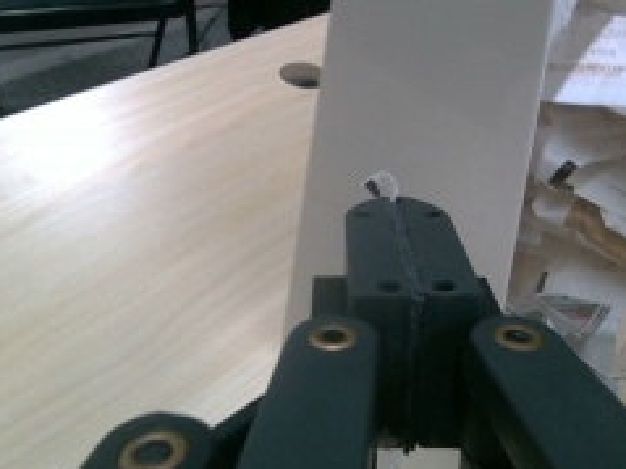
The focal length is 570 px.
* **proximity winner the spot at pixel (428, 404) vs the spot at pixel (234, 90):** the spot at pixel (428, 404)
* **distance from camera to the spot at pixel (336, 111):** 200mm
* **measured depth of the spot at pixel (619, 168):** 157mm
